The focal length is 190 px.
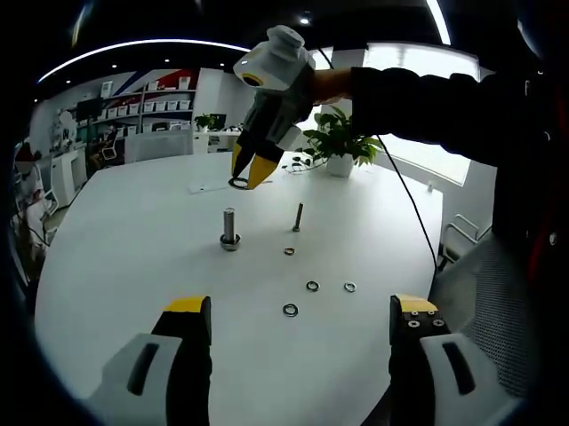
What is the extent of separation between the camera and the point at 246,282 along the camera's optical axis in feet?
0.775

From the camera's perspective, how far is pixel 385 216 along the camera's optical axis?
548mm

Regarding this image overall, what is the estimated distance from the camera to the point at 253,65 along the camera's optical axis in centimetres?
13.8

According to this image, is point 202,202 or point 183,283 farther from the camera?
point 202,202

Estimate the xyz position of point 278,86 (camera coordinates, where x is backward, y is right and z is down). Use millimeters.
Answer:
(-164, -18, -138)

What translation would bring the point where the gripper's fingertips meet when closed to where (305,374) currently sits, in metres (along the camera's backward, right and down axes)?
(-0.020, 0.006, 0.096)

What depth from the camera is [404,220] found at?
553 mm

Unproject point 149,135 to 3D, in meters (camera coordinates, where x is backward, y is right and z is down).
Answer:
(-0.710, -0.778, -0.436)

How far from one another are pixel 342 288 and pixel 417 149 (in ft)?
7.526

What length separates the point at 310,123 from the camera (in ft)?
9.385

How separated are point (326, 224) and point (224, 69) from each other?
501.2 cm

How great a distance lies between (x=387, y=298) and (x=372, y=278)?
4.7 centimetres

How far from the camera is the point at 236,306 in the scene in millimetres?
198

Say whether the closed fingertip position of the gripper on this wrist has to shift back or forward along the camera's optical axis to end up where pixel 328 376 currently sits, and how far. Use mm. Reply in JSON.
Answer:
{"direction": "forward", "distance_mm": 19}

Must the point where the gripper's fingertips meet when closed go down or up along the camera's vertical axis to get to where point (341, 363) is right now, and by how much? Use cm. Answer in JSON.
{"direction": "down", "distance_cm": 9.6}

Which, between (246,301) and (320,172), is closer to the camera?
(246,301)

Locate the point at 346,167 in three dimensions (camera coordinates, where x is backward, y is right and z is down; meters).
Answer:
(-0.865, 0.246, -0.240)

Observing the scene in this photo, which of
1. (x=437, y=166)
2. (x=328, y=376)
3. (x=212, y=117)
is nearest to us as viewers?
(x=328, y=376)

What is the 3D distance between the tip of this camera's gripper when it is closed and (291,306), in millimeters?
112

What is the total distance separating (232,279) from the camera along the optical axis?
236 millimetres

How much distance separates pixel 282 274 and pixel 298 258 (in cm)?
4.8

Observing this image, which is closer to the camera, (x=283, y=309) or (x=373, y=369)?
(x=373, y=369)

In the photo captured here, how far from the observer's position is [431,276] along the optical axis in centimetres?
30.3

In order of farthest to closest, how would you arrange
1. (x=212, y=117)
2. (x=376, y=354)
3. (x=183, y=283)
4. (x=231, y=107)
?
(x=231, y=107)
(x=212, y=117)
(x=183, y=283)
(x=376, y=354)

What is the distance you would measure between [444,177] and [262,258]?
2279 millimetres

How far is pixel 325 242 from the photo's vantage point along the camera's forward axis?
0.362 meters

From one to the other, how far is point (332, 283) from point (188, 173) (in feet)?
2.036
